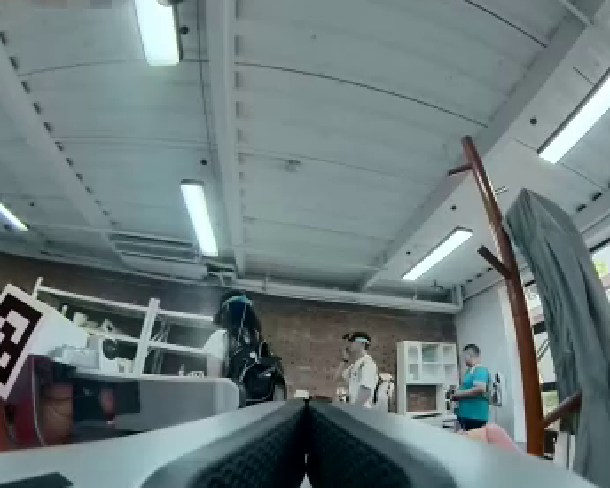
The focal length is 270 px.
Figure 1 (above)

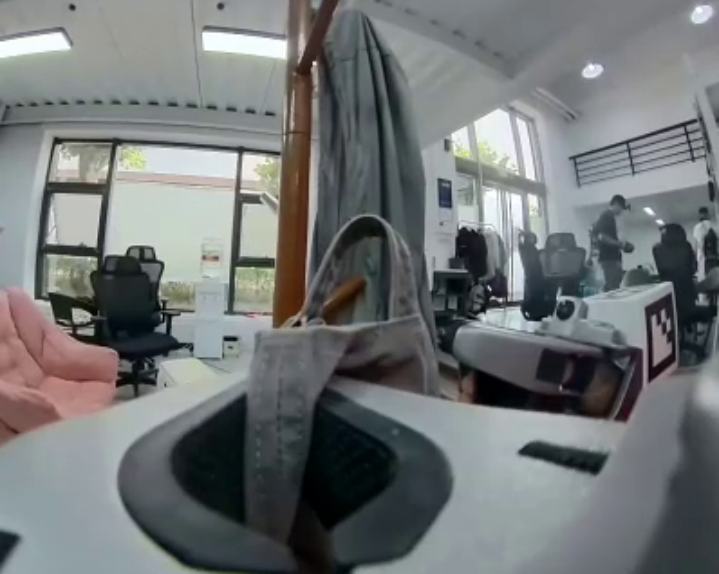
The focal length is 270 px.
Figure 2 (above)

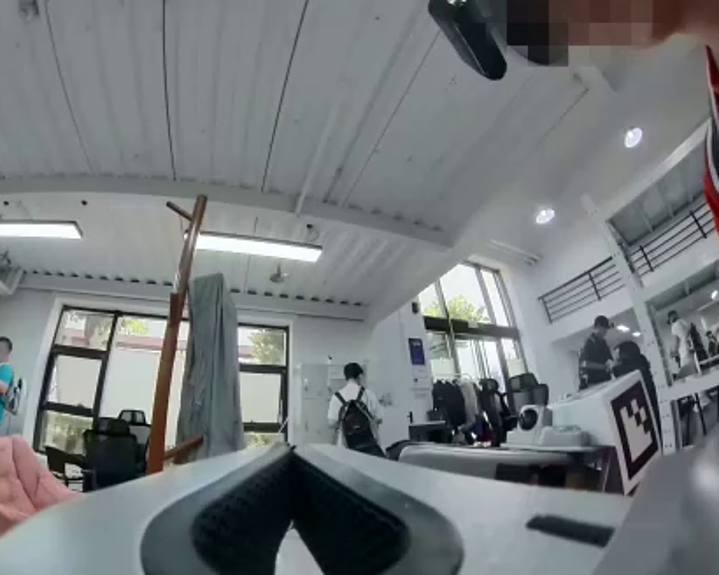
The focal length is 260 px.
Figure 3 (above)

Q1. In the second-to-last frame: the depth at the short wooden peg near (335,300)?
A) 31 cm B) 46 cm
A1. A)

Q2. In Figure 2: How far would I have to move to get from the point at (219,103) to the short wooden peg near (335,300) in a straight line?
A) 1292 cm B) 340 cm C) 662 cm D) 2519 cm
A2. B)

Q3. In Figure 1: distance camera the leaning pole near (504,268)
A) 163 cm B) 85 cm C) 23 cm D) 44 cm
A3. D)

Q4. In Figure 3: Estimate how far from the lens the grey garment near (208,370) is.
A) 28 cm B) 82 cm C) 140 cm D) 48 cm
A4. D)

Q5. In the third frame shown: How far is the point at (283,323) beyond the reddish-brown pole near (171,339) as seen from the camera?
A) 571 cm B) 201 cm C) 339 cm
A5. C)

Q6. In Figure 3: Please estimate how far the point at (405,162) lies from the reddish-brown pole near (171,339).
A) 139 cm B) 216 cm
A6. B)

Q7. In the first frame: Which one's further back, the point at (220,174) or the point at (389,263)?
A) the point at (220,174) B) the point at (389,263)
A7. B)

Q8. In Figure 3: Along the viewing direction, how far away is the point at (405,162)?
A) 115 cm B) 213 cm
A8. B)

